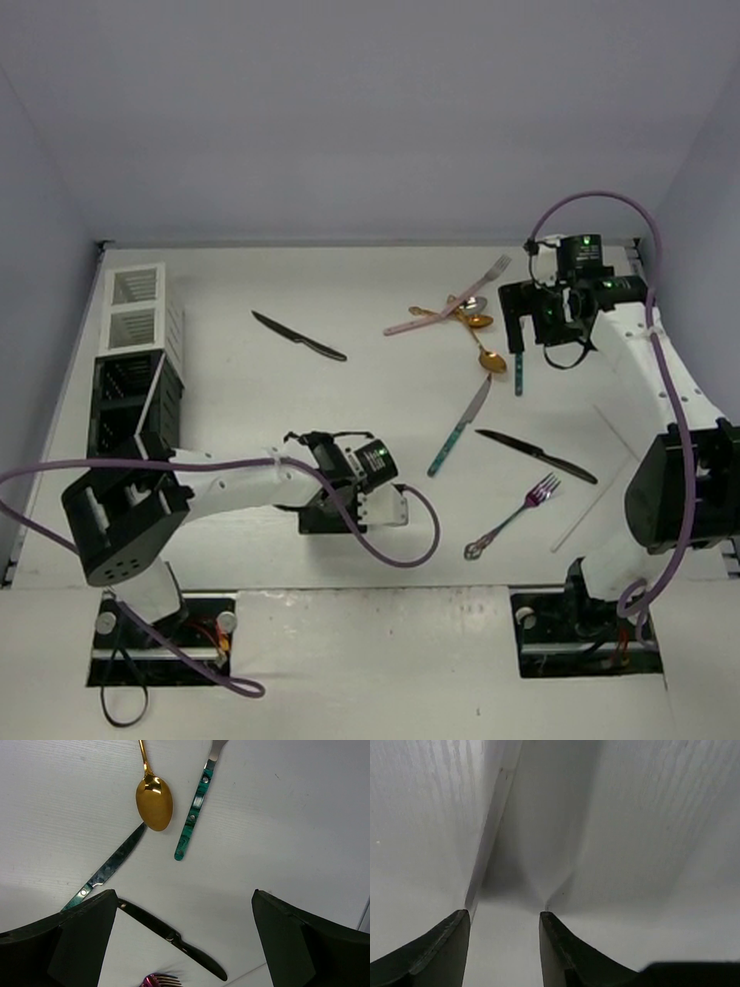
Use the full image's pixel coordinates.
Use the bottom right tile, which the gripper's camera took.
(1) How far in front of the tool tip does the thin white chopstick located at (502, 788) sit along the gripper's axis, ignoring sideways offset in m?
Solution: 0.007 m
